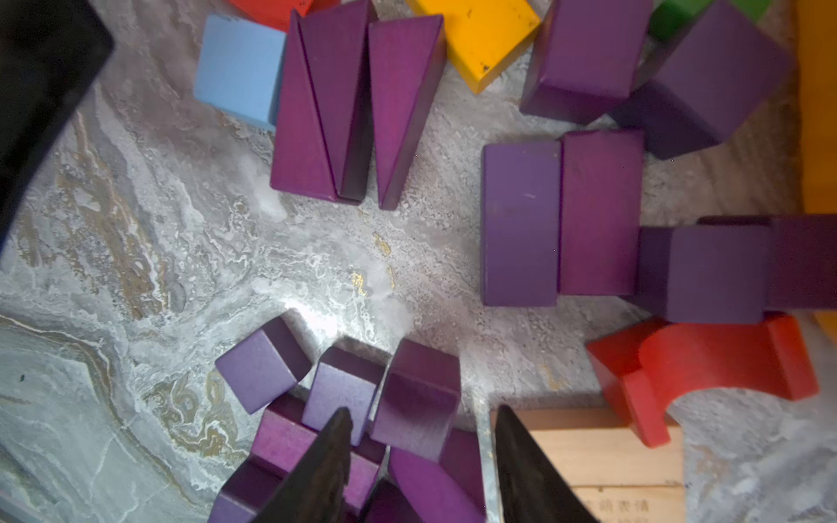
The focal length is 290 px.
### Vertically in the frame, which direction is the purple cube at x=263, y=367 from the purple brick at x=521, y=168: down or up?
down

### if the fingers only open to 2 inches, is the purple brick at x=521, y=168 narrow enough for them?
Yes

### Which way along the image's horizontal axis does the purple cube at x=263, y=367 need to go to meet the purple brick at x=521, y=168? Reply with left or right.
right

